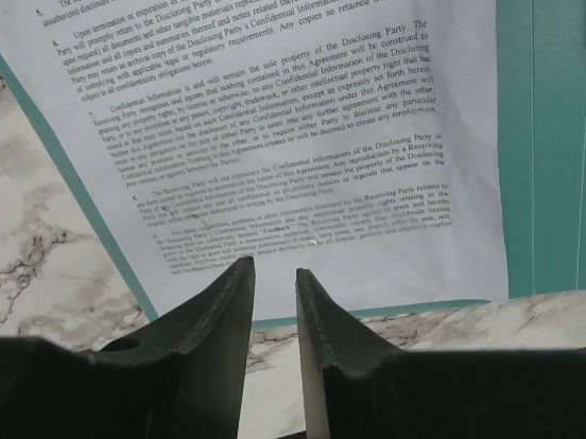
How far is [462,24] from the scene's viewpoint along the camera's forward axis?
0.163 m

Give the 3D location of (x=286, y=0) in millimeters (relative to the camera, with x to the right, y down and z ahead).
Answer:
(-3, -88, 166)

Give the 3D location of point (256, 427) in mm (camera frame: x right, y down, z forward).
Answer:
(-29, 165, 326)

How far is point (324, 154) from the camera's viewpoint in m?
0.198

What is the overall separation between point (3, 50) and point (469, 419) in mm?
240

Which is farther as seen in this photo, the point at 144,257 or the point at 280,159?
the point at 144,257

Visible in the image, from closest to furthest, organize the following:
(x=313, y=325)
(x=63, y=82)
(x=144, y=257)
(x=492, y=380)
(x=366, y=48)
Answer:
(x=492, y=380)
(x=313, y=325)
(x=366, y=48)
(x=63, y=82)
(x=144, y=257)

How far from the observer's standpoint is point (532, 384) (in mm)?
32

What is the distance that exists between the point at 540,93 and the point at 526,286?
4.08 inches

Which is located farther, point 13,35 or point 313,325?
point 13,35

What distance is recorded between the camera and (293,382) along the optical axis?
0.951ft

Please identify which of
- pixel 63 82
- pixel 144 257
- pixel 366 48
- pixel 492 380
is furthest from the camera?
pixel 144 257

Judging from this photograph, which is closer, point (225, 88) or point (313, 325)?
point (313, 325)

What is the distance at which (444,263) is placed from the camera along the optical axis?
220 millimetres

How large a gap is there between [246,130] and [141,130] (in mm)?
53

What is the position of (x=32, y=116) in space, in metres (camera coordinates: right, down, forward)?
(-0.133, -0.053, 0.208)

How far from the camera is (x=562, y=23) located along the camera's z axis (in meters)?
0.160

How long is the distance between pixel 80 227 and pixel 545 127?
247 mm

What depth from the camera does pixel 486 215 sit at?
0.653 ft

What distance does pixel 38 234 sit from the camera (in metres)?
0.250

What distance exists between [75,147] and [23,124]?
0.029 meters

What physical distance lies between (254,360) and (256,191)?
0.431 ft

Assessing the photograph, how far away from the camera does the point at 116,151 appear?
0.212m
